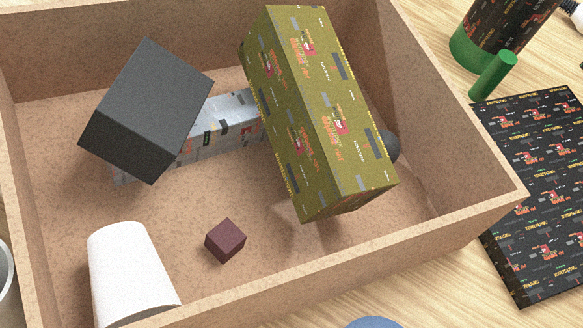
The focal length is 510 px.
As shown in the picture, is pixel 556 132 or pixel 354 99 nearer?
pixel 354 99

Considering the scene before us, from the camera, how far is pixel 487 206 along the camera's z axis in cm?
43.3

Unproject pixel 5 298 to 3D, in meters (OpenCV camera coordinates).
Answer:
(-0.183, 0.086, 0.329)

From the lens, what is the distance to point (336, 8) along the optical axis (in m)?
0.596

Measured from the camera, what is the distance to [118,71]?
21.23 inches

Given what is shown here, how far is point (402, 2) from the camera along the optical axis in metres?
0.747

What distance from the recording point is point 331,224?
52.6 centimetres

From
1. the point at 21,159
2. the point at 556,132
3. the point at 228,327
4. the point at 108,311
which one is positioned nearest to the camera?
the point at 108,311

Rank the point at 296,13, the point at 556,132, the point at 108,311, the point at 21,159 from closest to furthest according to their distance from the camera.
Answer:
the point at 108,311 < the point at 21,159 < the point at 296,13 < the point at 556,132

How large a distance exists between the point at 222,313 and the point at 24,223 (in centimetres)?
14.9

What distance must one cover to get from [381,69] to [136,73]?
0.940ft

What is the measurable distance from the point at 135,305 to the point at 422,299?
0.913 ft

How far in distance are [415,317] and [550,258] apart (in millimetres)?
166

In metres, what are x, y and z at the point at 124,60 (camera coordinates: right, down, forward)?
(-0.172, -0.106, 0.530)

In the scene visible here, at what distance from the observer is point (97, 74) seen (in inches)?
20.91

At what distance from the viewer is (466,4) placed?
0.779m

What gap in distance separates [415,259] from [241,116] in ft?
0.719

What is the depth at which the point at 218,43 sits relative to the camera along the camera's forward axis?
22.28 inches

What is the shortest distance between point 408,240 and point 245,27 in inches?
11.68

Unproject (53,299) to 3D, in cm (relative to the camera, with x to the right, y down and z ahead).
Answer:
(-19.1, 10.9, 41.2)

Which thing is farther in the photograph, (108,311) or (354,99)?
(354,99)

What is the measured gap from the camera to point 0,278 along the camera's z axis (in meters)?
0.396
